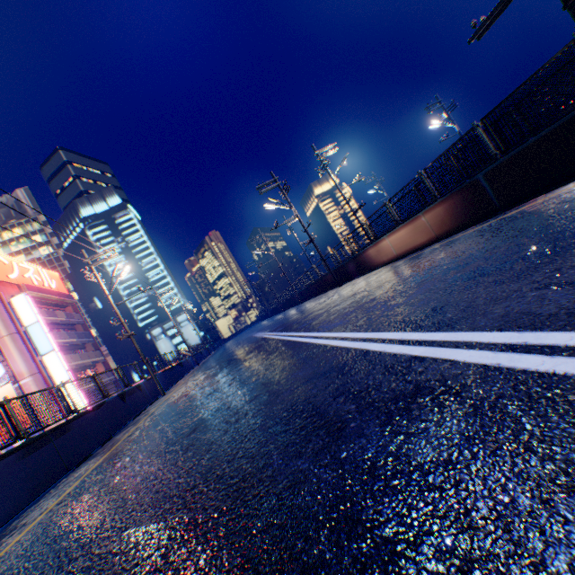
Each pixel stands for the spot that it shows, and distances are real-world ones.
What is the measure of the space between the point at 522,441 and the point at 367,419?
97 cm

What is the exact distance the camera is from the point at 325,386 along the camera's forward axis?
3088mm

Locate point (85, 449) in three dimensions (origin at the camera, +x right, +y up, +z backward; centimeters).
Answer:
(-640, -515, -912)

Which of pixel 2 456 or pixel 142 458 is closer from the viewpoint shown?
pixel 142 458

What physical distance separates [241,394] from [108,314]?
8729 cm

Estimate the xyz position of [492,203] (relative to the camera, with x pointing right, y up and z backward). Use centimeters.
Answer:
(620, 254, -869)

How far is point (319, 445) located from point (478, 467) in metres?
1.09

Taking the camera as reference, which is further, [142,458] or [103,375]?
[103,375]

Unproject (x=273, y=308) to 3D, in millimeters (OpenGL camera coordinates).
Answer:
(-2693, -4083, -55594)

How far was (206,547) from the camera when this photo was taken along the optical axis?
66.3 inches

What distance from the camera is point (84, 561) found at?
7.88 feet

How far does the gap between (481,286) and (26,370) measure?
37.2 meters

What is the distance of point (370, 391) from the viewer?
2391 mm

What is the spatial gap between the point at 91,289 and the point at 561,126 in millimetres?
93310

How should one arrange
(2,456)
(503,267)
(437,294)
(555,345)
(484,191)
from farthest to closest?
(484,191), (2,456), (437,294), (503,267), (555,345)

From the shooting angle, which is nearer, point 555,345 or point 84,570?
point 555,345

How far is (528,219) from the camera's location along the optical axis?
541 cm

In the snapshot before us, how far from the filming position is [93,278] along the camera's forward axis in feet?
54.5

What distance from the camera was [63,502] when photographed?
16.3ft

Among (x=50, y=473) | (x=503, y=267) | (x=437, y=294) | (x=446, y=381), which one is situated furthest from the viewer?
(x=50, y=473)

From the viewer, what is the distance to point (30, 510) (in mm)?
5953

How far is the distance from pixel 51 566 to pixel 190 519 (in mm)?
1866

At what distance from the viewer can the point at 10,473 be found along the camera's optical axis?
21.2 ft
